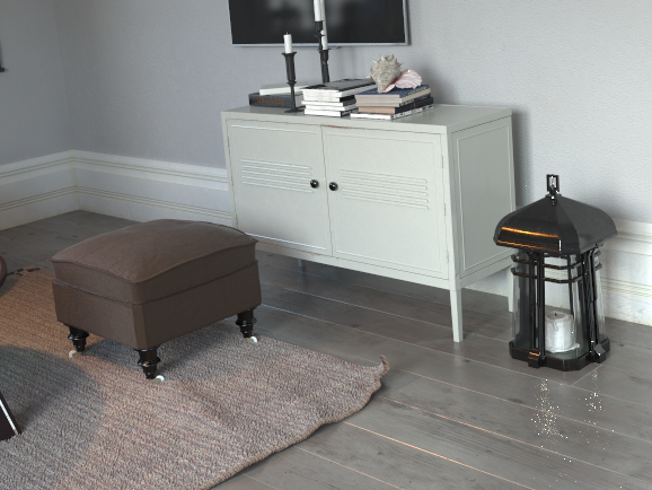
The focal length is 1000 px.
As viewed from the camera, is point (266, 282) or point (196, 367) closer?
point (196, 367)

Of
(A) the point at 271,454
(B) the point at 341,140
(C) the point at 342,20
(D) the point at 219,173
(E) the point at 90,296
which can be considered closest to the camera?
(A) the point at 271,454

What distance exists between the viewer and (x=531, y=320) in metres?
3.21

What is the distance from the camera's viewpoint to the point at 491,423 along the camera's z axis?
289 centimetres

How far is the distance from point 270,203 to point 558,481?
1796 mm

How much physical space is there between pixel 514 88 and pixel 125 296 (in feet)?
5.21

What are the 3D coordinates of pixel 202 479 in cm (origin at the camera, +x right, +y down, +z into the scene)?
(-33, 62, 269)

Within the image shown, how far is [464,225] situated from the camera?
341 centimetres

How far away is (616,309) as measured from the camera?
3565 millimetres

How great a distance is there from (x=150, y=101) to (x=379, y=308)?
2048 mm

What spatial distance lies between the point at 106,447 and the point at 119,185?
2872 mm

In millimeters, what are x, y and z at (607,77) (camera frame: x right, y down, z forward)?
(958, -571, 3391)

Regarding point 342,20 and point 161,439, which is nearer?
point 161,439

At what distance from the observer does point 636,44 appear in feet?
10.8

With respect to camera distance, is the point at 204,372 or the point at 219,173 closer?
the point at 204,372

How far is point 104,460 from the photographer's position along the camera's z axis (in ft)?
9.32

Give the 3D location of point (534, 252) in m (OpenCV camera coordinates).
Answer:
(0.64, 0.02, 3.12)

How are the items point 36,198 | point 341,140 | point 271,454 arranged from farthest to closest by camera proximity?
1. point 36,198
2. point 341,140
3. point 271,454

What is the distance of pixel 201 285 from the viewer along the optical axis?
336 centimetres

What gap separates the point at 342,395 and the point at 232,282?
1.98 feet

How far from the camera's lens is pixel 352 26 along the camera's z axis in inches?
160

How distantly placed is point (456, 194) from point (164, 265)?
995 mm

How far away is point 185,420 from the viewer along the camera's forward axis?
9.87ft
